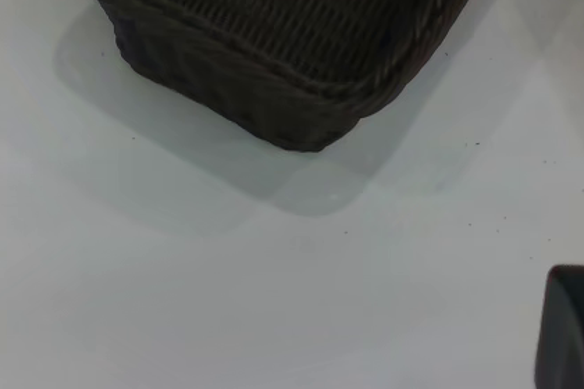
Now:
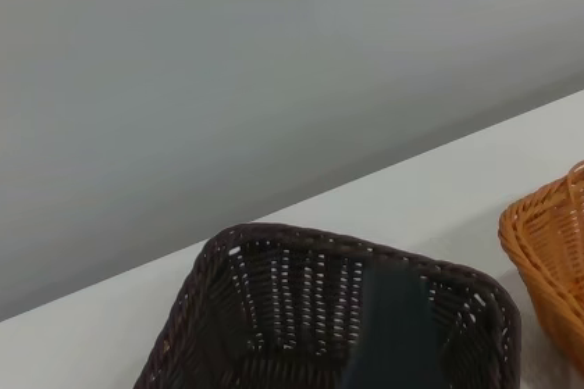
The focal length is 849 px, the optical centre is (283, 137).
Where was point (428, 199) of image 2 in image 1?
out of view
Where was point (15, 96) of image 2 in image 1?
out of view
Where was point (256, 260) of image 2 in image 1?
out of view
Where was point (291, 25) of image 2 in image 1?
out of view
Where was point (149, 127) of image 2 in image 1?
out of view
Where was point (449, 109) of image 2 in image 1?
out of view
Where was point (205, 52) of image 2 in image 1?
out of view
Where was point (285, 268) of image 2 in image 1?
out of view
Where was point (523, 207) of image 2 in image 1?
out of view
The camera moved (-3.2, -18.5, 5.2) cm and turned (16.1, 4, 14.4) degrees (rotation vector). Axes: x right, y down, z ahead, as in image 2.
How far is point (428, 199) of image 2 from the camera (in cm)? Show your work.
In image 1: out of view, so can't triangulate
Depth by eye ≈ 74.1 cm
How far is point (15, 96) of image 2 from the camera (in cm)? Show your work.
In image 1: out of view, so can't triangulate
Depth by eye ≈ 61.7 cm
